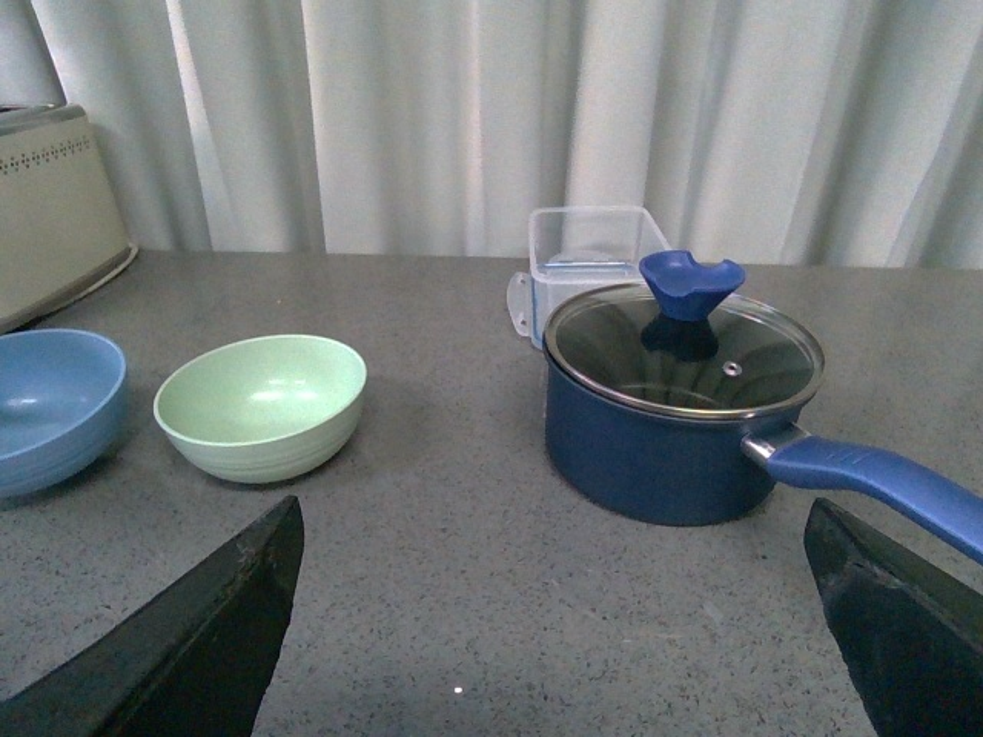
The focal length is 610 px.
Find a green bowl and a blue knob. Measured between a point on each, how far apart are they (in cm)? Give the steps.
Green bowl: at (257, 410), depth ≈ 45.6 cm
Blue knob: at (687, 287), depth ≈ 35.3 cm
Gap across the image ≈ 29.8 cm
Depth gap = 45.6 - 35.3 = 10.3 cm
Straight-line distance = sqrt(gap across the image^2 + depth gap^2) = sqrt(29.8^2 + 10.3^2) = 31.5 cm
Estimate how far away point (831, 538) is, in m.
0.093
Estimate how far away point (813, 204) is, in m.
0.736
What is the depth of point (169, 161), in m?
0.752
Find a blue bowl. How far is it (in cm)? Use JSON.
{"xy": [63, 376], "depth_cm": 45.0}
